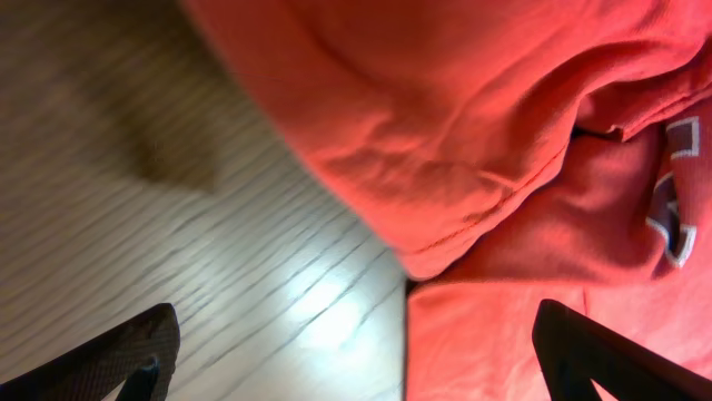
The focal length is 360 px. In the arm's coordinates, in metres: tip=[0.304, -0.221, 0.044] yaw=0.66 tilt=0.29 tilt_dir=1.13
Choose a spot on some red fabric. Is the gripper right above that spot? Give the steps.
Red fabric: pixel (426, 95)
Where the gripper would land: (317, 246)
Gap right in the image ~ 0.035 m
Gap up in the image ~ 0.059 m
Image right, in the arm's axes = (cos(yaw), sin(yaw)) = (cos(0.66), sin(0.66)) = (0.790, 0.613)
Image up, in the arm's axes = (-sin(yaw), cos(yaw)) = (-0.613, 0.790)
Move = gap right * image right + gap up * image up = 0.035 * (0.790, 0.613) + 0.059 * (-0.613, 0.790) = (-0.009, 0.068) m
Target = tip + move = (0.304, -0.221) + (-0.009, 0.068) = (0.295, -0.153) m
Length of the move = sqrt((-0.009)**2 + 0.068**2) = 0.069 m
Lined up (within 0.02 m)? 0.069 >= 0.02, so no
